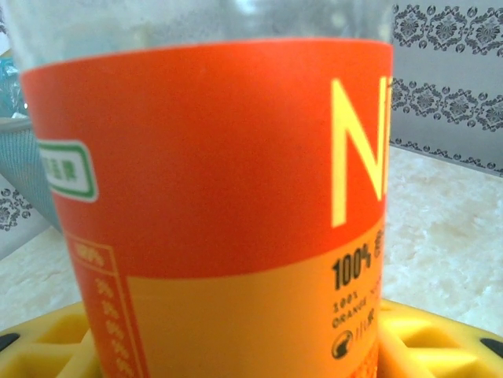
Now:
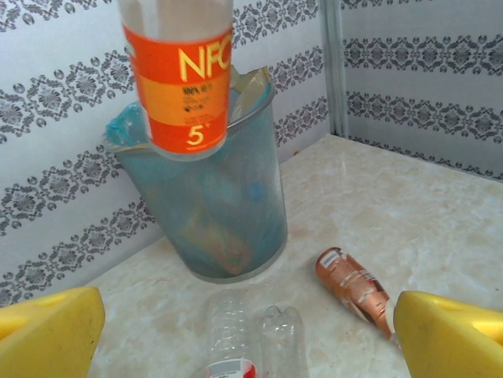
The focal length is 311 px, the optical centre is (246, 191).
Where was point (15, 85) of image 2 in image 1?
out of view
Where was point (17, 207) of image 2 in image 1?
out of view
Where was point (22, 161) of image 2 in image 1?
out of view
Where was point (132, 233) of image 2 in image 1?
[11, 224]
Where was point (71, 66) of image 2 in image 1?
out of view
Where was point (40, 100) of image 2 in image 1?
out of view
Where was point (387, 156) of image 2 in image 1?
hidden
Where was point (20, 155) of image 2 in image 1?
out of view
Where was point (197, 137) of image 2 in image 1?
moved
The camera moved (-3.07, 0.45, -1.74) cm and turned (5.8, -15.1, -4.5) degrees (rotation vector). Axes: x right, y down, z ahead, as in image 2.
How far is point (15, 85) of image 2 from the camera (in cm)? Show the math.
Same point in image 1: out of view, so can't triangulate
Depth ≈ 45.8 cm
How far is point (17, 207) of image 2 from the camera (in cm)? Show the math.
Same point in image 1: out of view, so can't triangulate
Depth ≈ 51.2 cm
